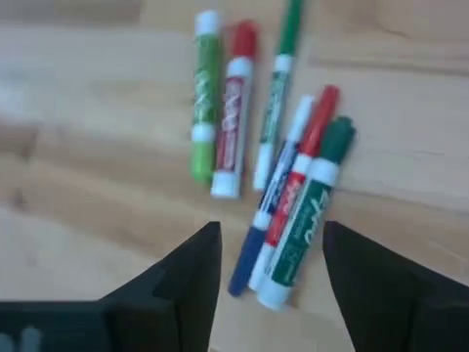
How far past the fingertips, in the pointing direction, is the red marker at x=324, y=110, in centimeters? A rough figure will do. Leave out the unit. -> 10
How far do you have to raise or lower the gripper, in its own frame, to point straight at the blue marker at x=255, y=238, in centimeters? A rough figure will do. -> 5 down
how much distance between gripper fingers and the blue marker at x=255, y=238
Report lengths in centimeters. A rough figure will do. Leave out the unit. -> 10
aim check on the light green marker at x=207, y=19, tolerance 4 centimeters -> no
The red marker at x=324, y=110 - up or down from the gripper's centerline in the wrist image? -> up
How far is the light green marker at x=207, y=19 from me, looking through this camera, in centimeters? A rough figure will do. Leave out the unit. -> 22
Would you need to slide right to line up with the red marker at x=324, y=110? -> yes
